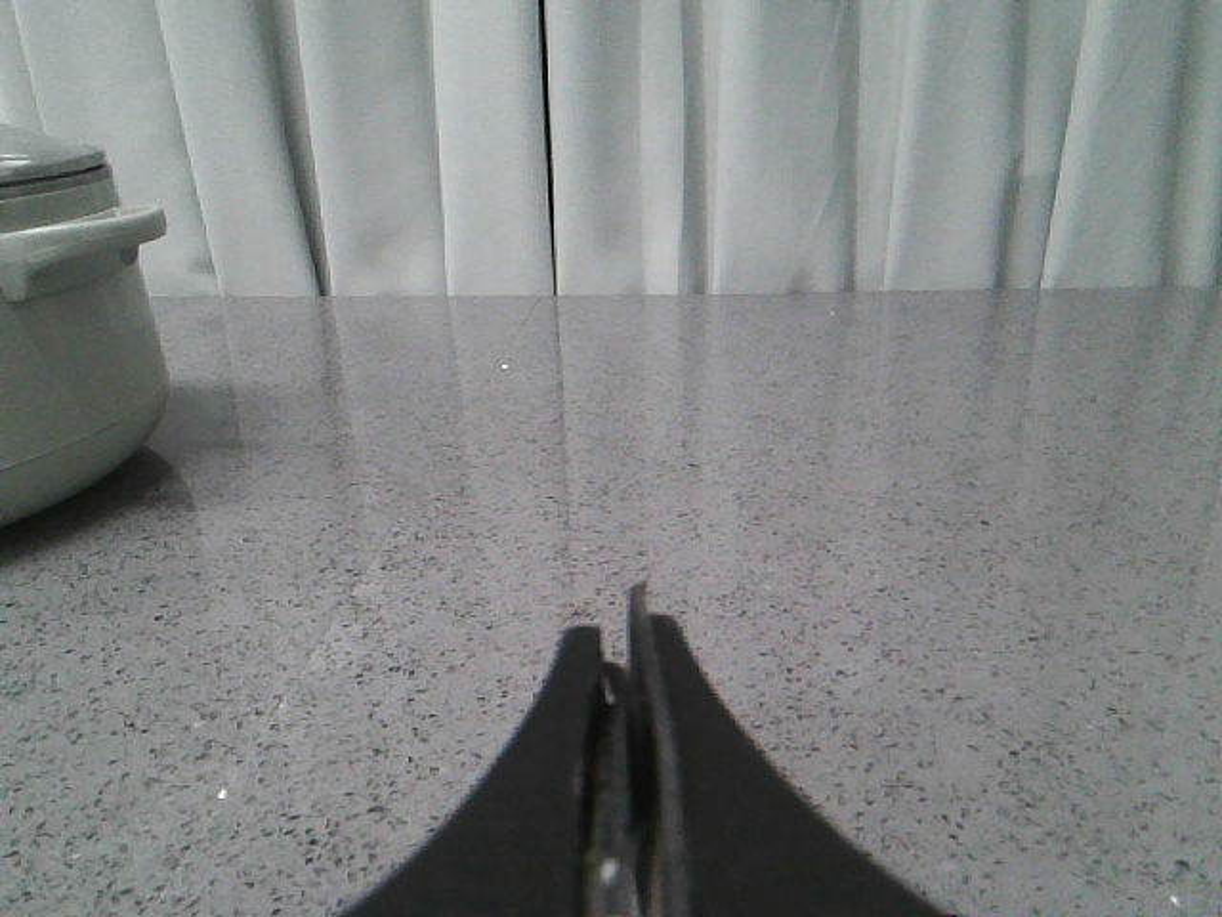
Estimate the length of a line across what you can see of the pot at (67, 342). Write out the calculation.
Real size ~ 14.4 cm
Opposite edges: (84, 146), (84, 488)
Size in the image = 488 - 146 = 342 px
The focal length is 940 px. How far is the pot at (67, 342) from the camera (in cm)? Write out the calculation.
Distance = focal length * real size / size in the image = 940 * 14.4 / 342 = 39.6 cm
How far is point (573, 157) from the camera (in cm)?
73.5
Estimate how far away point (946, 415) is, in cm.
49.2
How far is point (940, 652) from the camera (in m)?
0.294
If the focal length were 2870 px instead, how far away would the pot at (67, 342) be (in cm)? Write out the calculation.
Distance = focal length * real size / size in the image = 2870 * 14.4 / 342 = 120.8 cm
